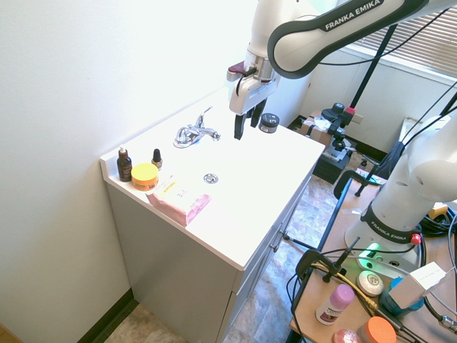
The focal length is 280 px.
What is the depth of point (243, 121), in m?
0.717
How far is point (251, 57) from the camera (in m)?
0.636
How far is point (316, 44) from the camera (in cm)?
48.9
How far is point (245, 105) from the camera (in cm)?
66.2
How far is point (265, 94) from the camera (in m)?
0.734
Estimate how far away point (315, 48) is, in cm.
49.2
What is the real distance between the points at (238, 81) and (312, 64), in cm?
16.6
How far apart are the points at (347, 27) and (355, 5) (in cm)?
3.2
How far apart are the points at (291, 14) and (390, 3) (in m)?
0.194
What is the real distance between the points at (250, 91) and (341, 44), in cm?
22.7
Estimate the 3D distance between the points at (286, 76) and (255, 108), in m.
0.245
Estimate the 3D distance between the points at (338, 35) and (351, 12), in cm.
3.6
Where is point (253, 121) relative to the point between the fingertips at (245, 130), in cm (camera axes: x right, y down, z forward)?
2.2, -3.0, 2.0
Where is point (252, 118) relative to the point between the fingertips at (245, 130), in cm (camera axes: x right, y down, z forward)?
2.0, -3.7, 1.6
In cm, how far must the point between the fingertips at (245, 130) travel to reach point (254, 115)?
5.1
